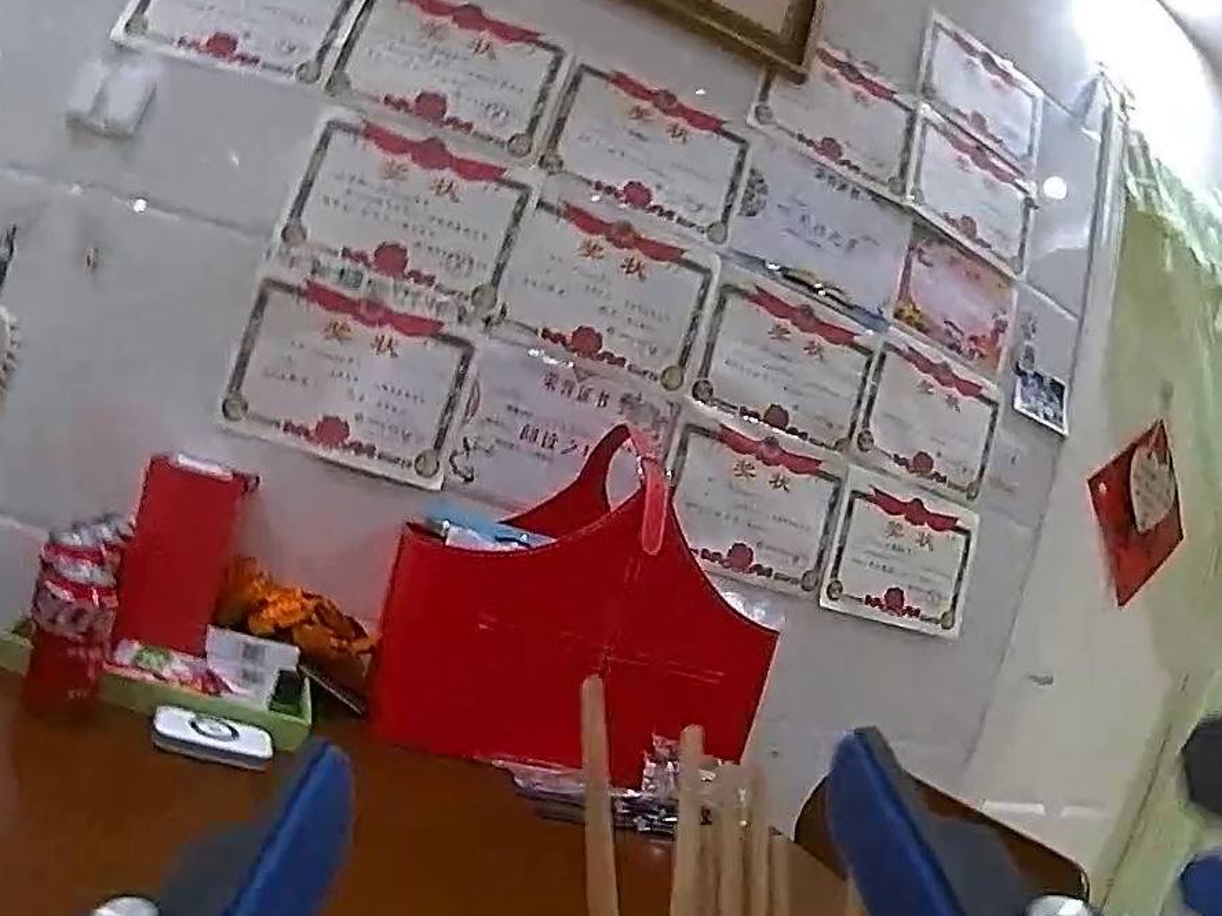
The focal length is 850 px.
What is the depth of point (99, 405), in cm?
83.5
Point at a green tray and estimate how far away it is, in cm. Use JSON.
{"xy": [285, 718], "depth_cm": 67.3}
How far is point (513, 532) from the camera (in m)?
1.000
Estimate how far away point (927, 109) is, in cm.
114.2
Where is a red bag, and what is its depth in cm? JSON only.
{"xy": [492, 643], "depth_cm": 81.1}
